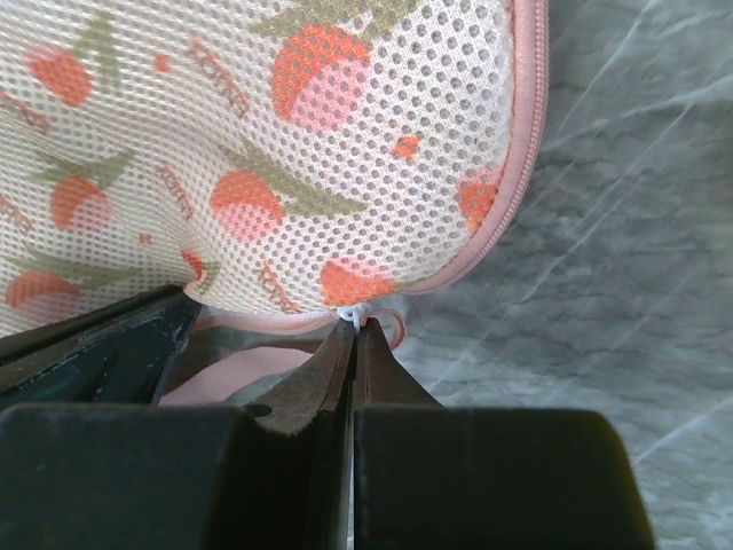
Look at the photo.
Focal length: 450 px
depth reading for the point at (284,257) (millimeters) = 133
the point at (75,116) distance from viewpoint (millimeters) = 144
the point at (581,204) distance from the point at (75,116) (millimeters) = 166
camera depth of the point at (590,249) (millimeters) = 147
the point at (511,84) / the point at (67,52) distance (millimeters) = 128
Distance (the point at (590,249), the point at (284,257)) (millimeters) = 98
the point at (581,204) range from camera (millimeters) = 143
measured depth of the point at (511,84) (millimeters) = 95
